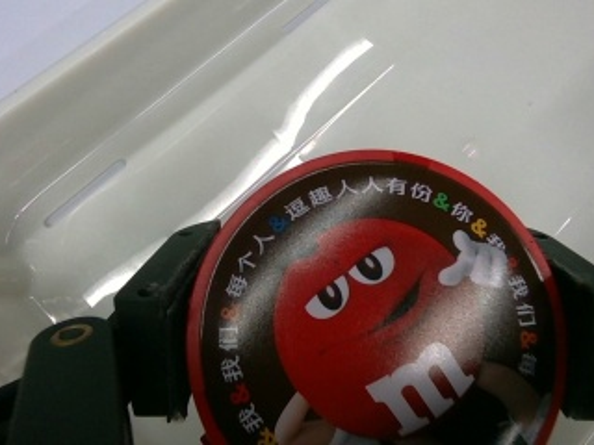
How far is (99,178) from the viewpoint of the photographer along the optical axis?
0.509 ft

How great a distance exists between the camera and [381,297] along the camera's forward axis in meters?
0.067

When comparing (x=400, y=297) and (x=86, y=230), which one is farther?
(x=86, y=230)

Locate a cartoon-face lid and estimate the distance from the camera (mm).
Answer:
[374, 297], 67 mm

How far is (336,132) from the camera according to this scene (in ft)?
0.522

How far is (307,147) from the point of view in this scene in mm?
158

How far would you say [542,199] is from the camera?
153 millimetres

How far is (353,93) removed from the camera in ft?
0.534

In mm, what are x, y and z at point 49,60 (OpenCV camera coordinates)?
(-100, -66, 168)

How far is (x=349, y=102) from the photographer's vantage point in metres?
0.162

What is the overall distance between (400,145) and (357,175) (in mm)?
95

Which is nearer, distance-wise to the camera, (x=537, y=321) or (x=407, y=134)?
(x=537, y=321)

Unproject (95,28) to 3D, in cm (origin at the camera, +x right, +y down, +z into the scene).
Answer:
(-8.3, -8.0, 17.1)

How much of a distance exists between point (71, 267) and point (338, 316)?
0.120 metres

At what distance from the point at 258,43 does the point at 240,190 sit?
0.063 metres

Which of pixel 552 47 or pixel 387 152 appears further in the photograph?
pixel 552 47

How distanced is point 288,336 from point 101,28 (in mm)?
164

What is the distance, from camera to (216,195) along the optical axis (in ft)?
0.506
